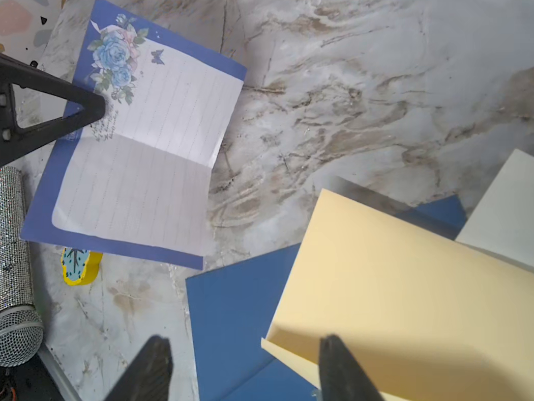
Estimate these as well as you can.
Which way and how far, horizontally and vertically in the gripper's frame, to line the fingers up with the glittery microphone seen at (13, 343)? Left by 23.9 centimeters / down by 22.5 centimeters.
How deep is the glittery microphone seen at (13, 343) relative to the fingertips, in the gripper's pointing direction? Approximately 16.9 centimeters.
